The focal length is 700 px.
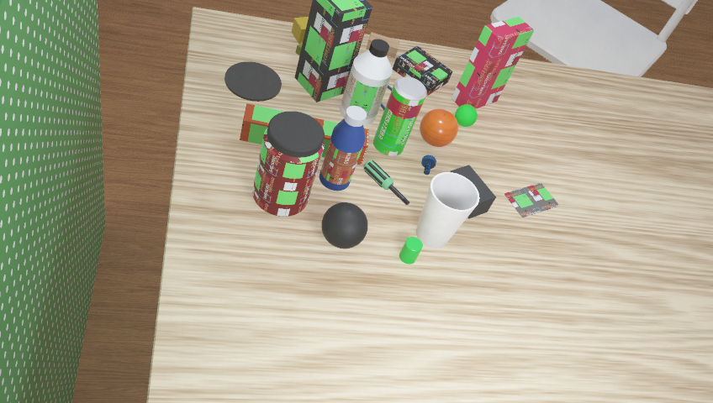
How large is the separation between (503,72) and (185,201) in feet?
2.020

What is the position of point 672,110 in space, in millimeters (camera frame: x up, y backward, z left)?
(191, -1466, -660)

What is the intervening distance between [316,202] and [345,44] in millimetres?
271

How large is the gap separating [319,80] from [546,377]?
0.590 metres

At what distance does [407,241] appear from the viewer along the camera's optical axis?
1.012m

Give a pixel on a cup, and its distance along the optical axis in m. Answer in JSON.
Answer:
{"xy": [441, 217], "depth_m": 0.997}

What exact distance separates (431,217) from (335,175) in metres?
0.163

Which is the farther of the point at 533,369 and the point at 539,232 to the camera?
the point at 539,232

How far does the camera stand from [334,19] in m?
1.090

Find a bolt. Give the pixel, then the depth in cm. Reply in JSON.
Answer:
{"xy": [428, 163], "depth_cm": 115.6}

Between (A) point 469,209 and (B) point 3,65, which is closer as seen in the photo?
(B) point 3,65

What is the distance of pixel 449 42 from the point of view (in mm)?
2674

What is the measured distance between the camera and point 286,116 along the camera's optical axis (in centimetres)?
96.1

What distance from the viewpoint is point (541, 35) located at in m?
1.985

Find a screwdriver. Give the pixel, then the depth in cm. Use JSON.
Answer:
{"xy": [382, 179], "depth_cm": 110.4}

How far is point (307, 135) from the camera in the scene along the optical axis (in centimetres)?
94.6

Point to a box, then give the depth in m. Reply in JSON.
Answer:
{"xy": [331, 45], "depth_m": 1.118}

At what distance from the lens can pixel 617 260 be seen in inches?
44.92

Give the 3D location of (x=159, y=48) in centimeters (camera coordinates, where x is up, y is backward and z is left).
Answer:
(49.3, -225.0, 63.3)

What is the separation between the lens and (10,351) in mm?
864

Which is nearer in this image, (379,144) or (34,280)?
(34,280)
